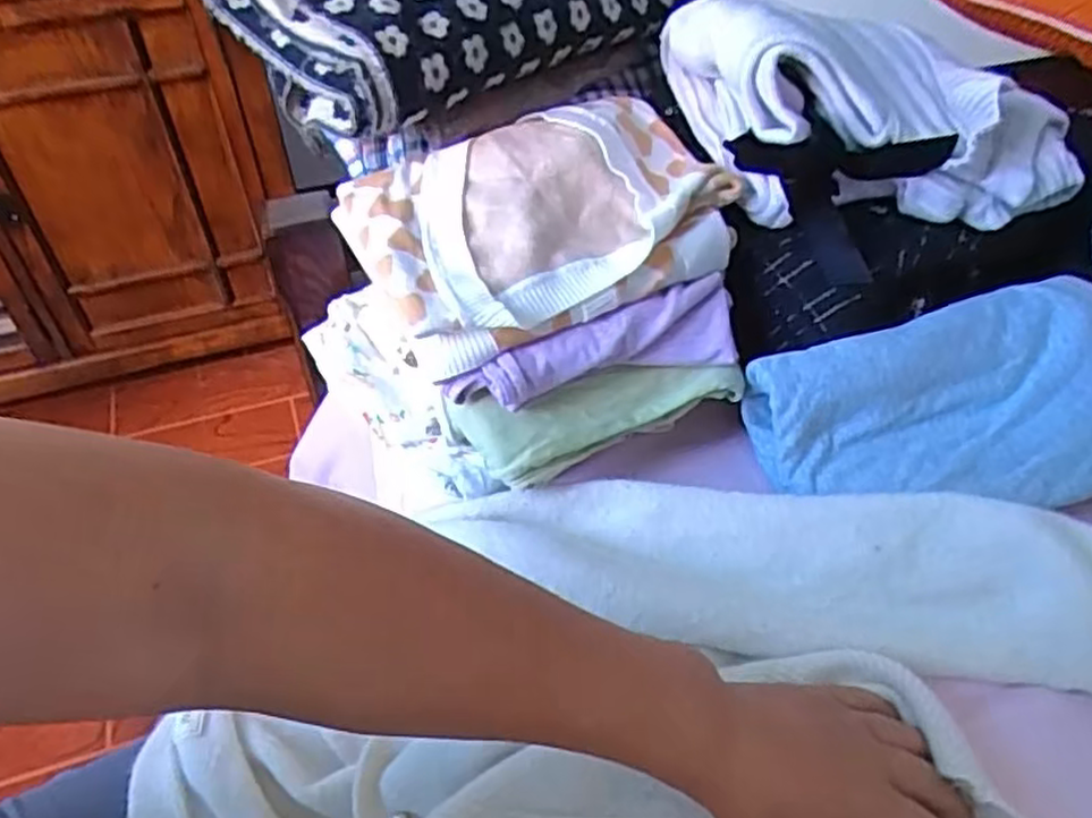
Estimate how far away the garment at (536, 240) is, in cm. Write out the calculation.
Edge pixels: (390, 307), (729, 172)
Real size ≈ 23.4 cm
Apparent size = √((729 − 390)² + (307 − 172)²) = 365 px
Focal length ≈ 810 px
Depth = focal length × real size / apparent size = 810 × 23.4 / 365 = 51.9 cm
